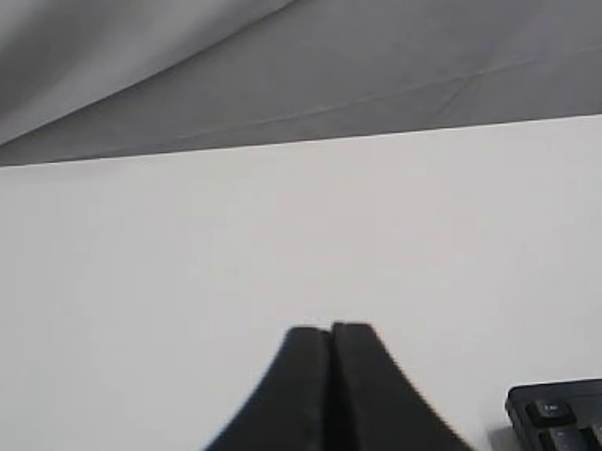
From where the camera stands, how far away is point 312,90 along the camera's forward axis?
1002 mm

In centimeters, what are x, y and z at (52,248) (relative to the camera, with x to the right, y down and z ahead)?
(-16.5, 1.5, 52.2)

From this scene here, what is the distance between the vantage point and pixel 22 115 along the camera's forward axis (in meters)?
0.94

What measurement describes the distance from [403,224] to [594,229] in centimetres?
12.4

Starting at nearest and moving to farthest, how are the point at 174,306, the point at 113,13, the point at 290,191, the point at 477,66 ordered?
1. the point at 174,306
2. the point at 290,191
3. the point at 113,13
4. the point at 477,66

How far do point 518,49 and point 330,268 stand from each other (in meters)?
0.66

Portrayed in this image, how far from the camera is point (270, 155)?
0.61m

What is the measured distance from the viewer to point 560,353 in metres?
0.41

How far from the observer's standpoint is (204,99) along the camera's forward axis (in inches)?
38.62

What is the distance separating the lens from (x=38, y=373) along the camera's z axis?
42.1 cm

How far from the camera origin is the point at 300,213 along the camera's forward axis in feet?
1.77

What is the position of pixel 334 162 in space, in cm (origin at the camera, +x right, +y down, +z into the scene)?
(2.6, -5.0, 60.1)

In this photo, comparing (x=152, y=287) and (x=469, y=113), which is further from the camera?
(x=469, y=113)

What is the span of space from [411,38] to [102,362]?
69.6 centimetres

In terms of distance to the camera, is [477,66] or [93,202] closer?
[93,202]

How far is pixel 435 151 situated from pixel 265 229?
0.16 m

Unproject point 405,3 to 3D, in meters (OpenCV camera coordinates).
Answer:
(0.132, -0.280, 0.965)

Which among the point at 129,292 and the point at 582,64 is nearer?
the point at 129,292

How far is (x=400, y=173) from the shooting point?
57.7cm

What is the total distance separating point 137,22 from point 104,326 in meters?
0.55

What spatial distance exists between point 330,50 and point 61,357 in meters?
0.65

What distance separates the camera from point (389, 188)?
1.839 ft

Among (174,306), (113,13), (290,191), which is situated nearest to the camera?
(174,306)
